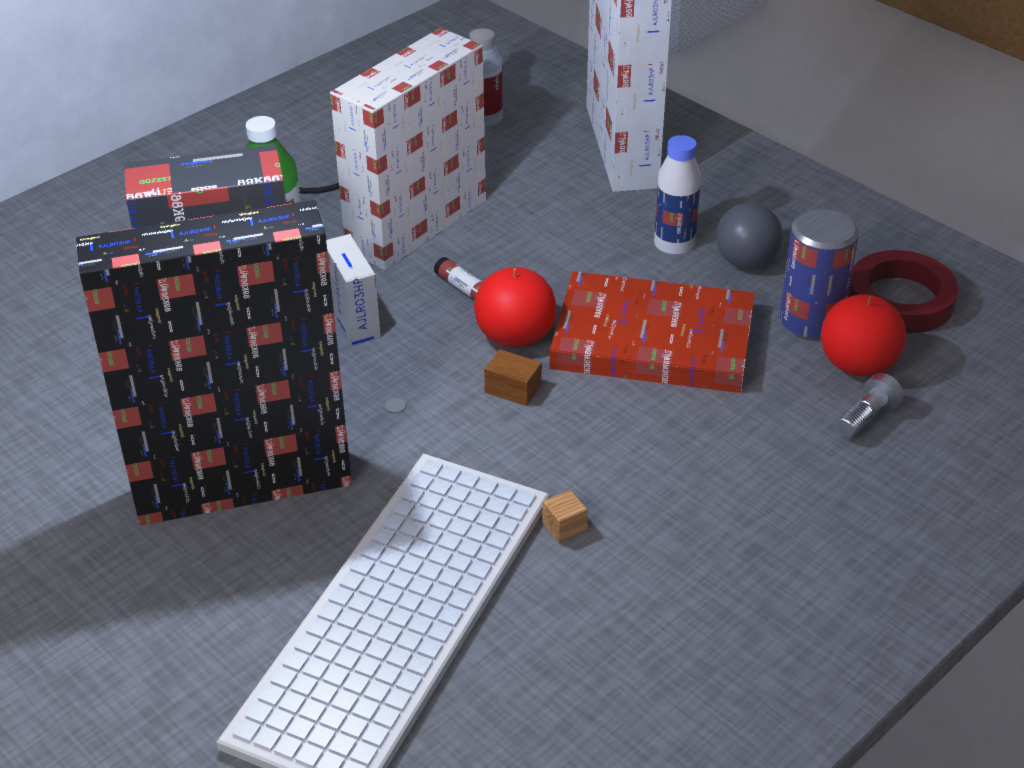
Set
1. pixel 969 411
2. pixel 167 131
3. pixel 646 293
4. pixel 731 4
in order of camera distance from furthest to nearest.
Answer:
pixel 731 4 → pixel 167 131 → pixel 646 293 → pixel 969 411

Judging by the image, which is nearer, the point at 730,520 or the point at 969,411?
the point at 730,520

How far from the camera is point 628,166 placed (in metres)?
1.796

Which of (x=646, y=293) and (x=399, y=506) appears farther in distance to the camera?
(x=646, y=293)

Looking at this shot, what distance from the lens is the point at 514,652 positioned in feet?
4.308

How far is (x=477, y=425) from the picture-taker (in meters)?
1.522

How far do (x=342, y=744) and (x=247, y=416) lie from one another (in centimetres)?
31.0

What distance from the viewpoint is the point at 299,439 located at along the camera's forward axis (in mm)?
1407

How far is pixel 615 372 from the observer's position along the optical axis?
5.150 ft

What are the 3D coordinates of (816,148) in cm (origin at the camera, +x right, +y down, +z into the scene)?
(58.9, -45.5, 302.8)

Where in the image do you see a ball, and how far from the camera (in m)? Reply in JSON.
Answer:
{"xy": [749, 236], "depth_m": 1.656}

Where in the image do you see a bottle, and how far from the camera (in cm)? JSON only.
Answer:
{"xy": [678, 197], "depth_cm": 167.7}

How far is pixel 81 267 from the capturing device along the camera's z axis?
1238 millimetres

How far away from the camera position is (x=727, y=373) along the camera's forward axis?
1.541 m

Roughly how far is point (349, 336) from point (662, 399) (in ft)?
1.080

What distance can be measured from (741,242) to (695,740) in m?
0.607

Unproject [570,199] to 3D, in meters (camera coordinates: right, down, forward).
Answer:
(0.067, -0.213, 1.807)

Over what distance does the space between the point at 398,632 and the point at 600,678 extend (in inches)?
6.78

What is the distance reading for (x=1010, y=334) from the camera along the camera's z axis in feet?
5.315
